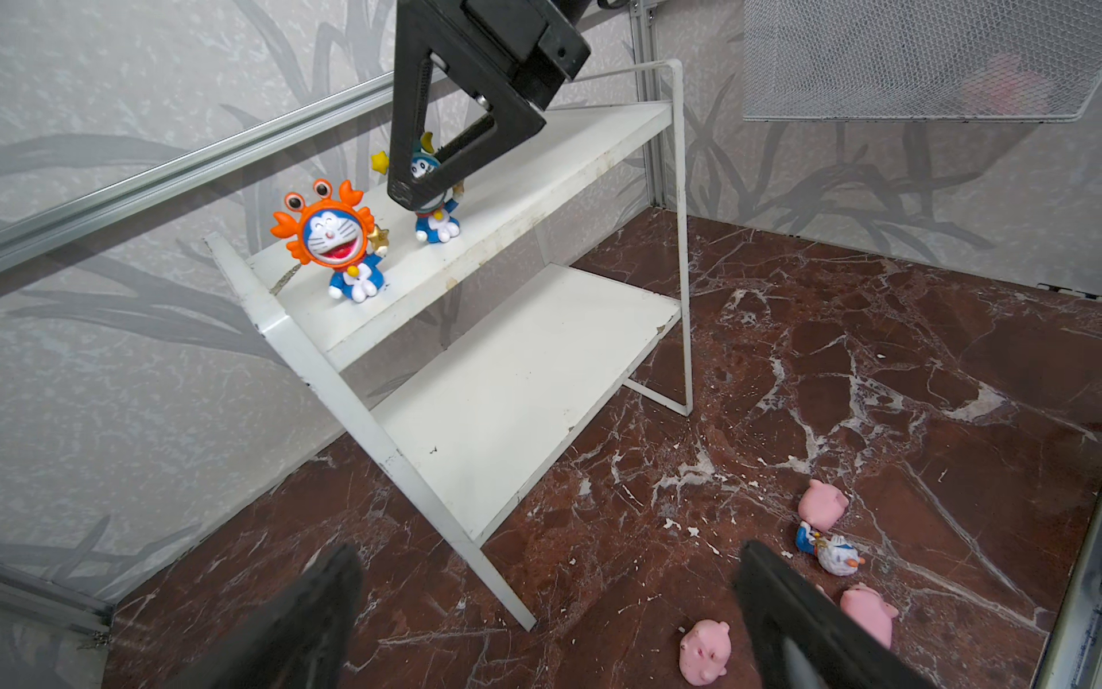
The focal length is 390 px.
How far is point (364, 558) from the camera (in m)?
0.472
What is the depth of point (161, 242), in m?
0.460
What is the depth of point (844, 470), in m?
0.396
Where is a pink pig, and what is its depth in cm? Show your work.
Location: (706, 644)
Opposite edges: (680, 651), (729, 654)
Size in pixels = sqrt((729 - 680)**2 + (654 - 651)**2) = 49 px
Actual size ~ 3.7 cm
Distance from the camera = focal length * actual size / size in pixels = 390 * 3.7 / 49 = 29.4 cm
